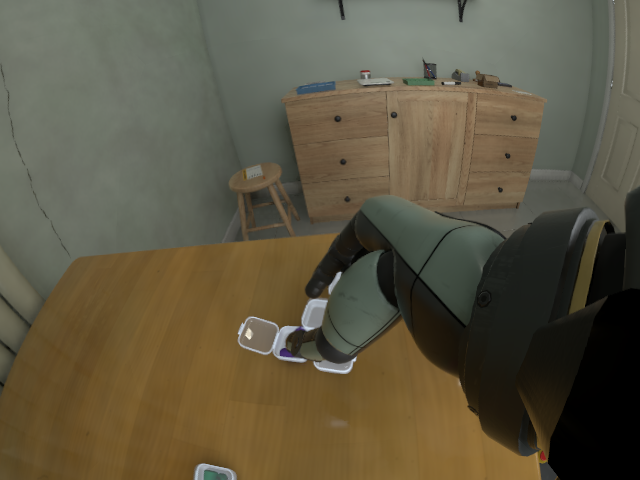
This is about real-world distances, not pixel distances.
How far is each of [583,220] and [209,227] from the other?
149.6 cm

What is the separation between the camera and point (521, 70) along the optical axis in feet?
3.82

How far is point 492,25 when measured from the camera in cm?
100.8

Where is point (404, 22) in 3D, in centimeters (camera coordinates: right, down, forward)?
(51.2, -131.8, 112.3)

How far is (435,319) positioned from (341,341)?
50 mm

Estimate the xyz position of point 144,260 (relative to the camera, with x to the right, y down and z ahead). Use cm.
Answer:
(-31.4, 3.7, 38.9)

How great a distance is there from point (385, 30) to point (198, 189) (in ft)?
4.75

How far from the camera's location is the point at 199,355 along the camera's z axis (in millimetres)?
243

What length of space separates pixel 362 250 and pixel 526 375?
0.14 m

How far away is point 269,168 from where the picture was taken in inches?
52.51

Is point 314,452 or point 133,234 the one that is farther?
point 133,234

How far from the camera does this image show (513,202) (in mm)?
1437

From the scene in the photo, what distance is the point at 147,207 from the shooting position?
2.873ft

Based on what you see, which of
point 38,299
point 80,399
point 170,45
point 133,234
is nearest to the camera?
point 80,399

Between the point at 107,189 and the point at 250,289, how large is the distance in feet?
2.51

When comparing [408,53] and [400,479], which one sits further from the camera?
[408,53]

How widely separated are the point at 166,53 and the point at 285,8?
75.5 cm

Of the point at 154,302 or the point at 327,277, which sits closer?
the point at 327,277

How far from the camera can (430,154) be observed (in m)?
1.27

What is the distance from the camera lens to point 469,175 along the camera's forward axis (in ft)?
4.33

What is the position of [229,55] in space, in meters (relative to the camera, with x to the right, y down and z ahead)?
(-0.582, -1.187, 1.304)

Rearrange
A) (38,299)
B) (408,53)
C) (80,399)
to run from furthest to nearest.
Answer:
1. (408,53)
2. (38,299)
3. (80,399)

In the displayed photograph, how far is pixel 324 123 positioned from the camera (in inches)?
47.12
